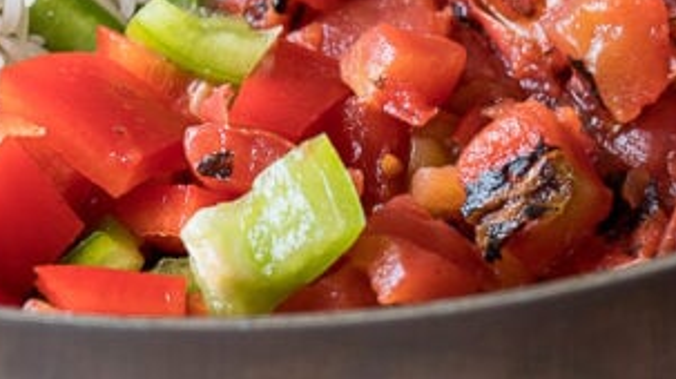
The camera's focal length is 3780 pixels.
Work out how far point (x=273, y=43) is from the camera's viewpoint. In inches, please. 22.8 inches
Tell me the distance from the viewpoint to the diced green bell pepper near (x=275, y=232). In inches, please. 21.1 inches
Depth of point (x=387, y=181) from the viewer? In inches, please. 22.3 inches
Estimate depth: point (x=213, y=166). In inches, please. 21.9 inches
